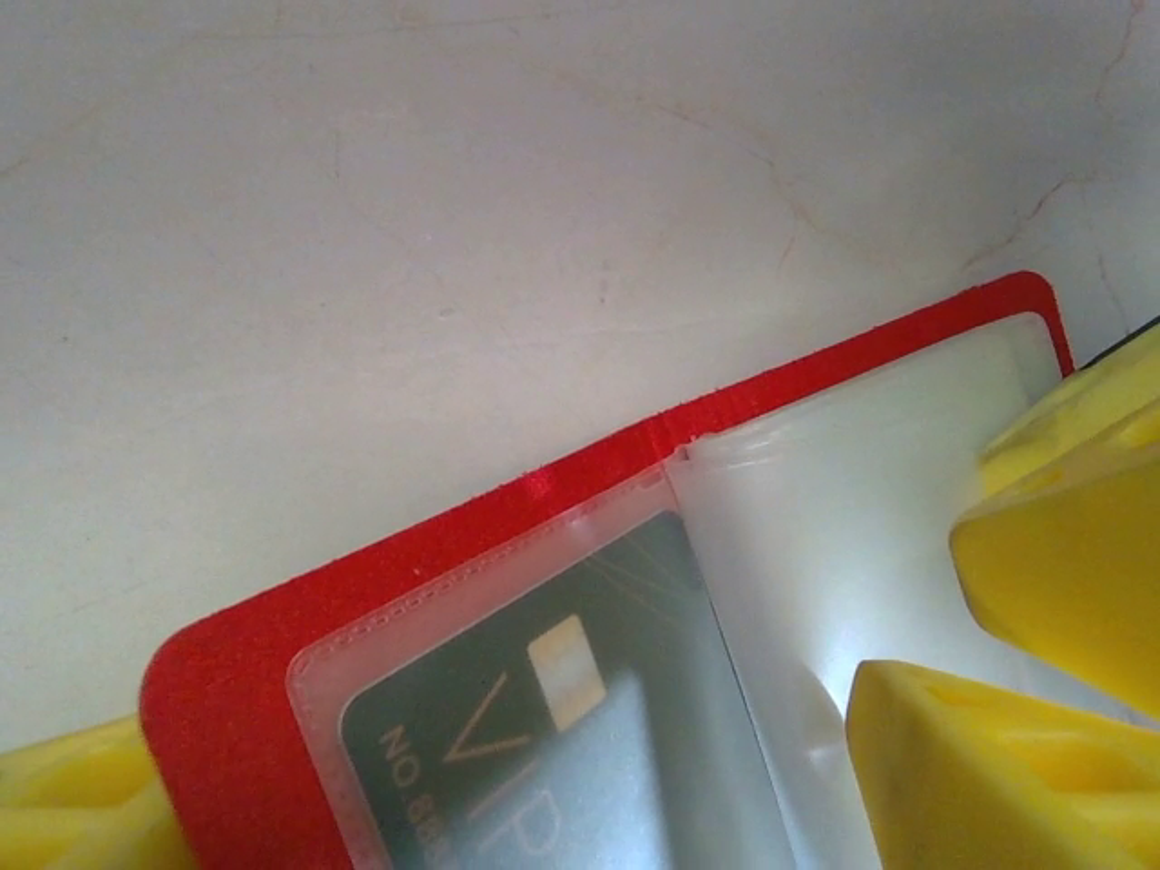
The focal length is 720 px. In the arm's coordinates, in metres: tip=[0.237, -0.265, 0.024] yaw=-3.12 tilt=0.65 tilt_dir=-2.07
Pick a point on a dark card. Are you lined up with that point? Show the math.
Dark card: pixel (524, 724)
Spot straight below the gripper: (592, 699)
Gap right in the image ≈ -0.013 m
Gap up in the image ≈ 0.001 m
Image right, in the arm's axes = (cos(yaw), sin(yaw)) = (cos(-3.12), sin(-3.12)) = (-1.000, -0.022)
Image up, in the arm's axes = (-sin(yaw), cos(yaw)) = (0.022, -1.000)
Move = gap right * image right + gap up * image up = -0.013 * (-1.000, -0.022) + 0.001 * (0.022, -1.000) = (0.013, -0.001) m
Target = tip + move = (0.237, -0.265) + (0.013, -0.001) = (0.250, -0.266) m
Length of the move = sqrt(0.013^2 + (-0.001)^2) = 0.013 m
Lined up (within 0.02 m)? 0.013 < 0.02, so yes
